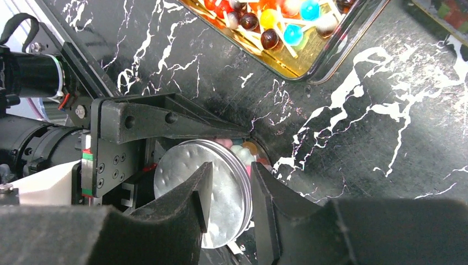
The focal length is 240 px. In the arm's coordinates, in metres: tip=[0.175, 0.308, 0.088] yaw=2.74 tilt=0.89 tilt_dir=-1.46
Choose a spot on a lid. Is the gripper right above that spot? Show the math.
Lid: at (184, 157)
Where the gripper would land: (274, 147)
Error right in the image ≈ -0.044 m
Error up in the image ≈ -0.001 m
Image right, in the arm's axes = (cos(yaw), sin(yaw)) = (cos(2.74), sin(2.74)) = (-0.920, 0.391)
Image up, in the arm's axes = (-sin(yaw), cos(yaw)) = (-0.391, -0.920)
Move = error right × image right + error up × image up = -0.044 × (-0.920, 0.391) + (-0.001) × (-0.391, -0.920) = (0.041, -0.016) m
New position = tip + move = (0.175, 0.308) + (0.041, -0.016) = (0.216, 0.292) m
Distance to move = √(0.041² + (-0.016)²) = 0.044 m
Lined up (within 0.02 m)? 0.044 ≥ 0.02, so no
